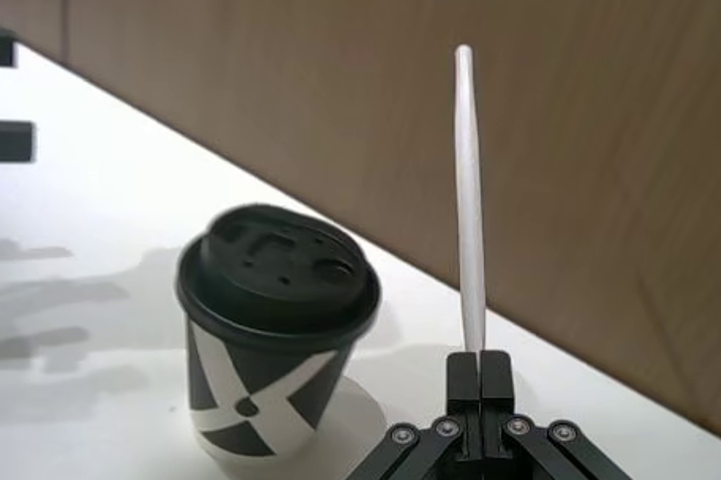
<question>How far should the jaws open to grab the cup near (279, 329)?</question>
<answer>79 millimeters</answer>
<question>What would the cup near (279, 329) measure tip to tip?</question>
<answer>112 millimeters</answer>
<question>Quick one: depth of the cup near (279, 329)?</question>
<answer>244 millimeters</answer>
